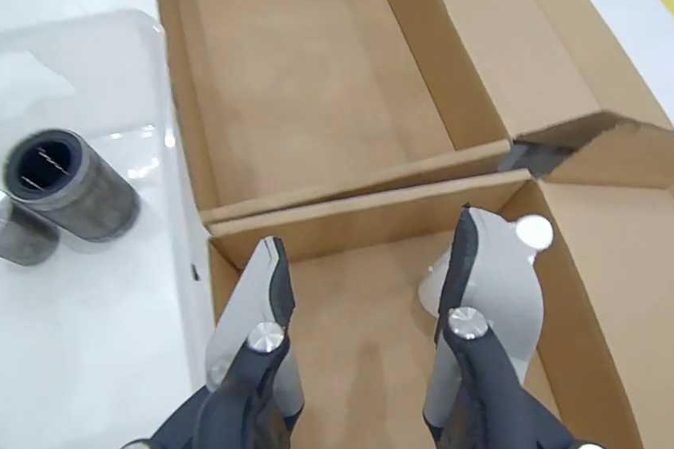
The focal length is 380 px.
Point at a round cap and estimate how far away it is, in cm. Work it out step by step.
Position in the image: (534, 233)
Edge pixels: (524, 215), (547, 248)
Size in the image = √((547 - 524)² + (248 - 215)²) = 40 px
True size ≈ 1.7 cm
Distance from the camera = focal length · true size / size in the image = 380 · 1.7 / 40 = 16.1 cm
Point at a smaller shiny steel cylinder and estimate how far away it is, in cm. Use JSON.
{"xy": [2, 226], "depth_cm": 22.5}
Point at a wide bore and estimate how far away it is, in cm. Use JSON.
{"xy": [71, 185], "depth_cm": 21.7}
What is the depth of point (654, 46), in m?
1.38
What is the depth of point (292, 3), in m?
0.37
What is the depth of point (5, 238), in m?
0.23
